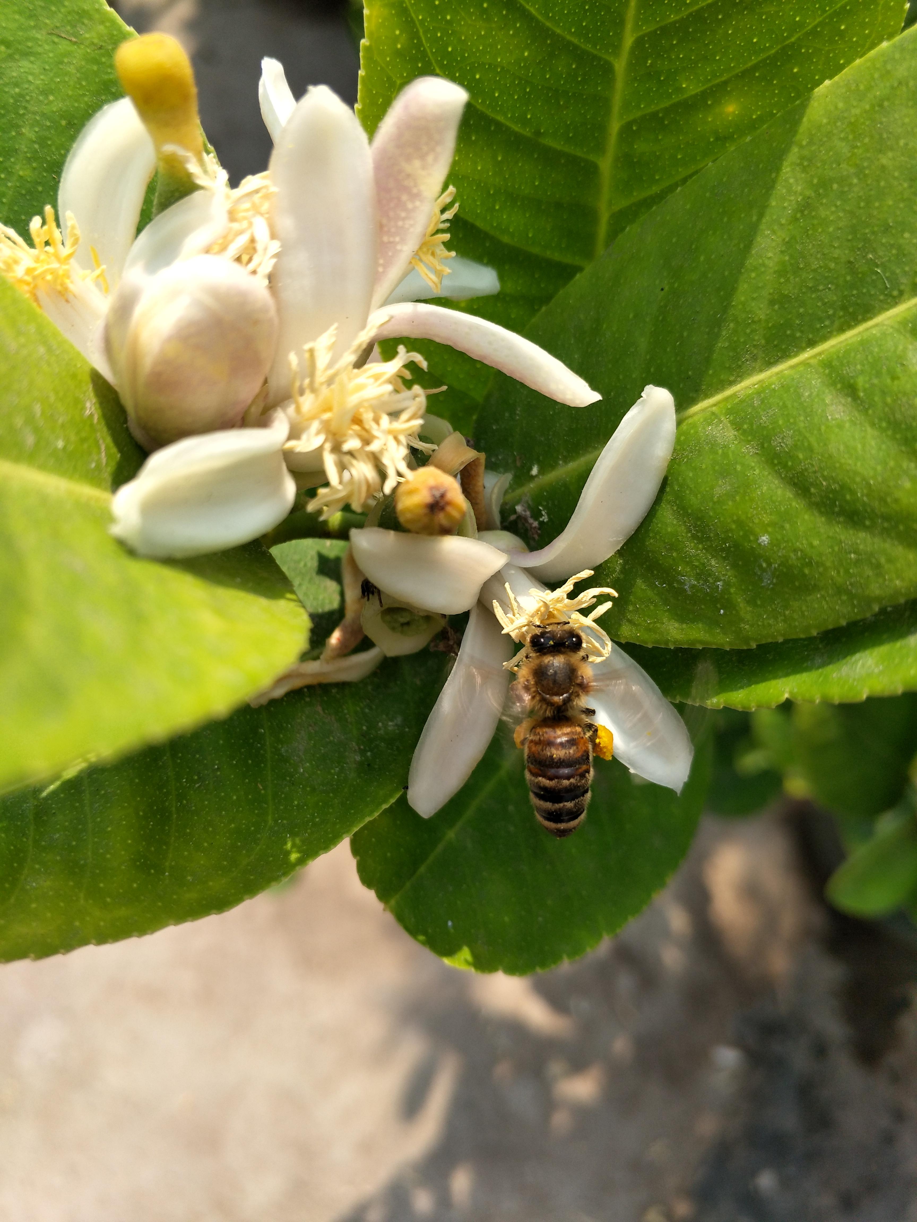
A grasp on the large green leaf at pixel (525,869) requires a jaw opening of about 1.0 inches.
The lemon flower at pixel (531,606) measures 1.2 inches across.
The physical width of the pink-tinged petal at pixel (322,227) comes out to 0.2 inches.
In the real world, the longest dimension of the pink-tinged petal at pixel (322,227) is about 0.6 inches.
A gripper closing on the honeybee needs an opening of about 0.2 inches.
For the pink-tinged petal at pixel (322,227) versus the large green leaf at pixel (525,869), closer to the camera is the pink-tinged petal.
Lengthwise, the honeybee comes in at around 0.5 inches.
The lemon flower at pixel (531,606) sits 3.3 inches from the camera.
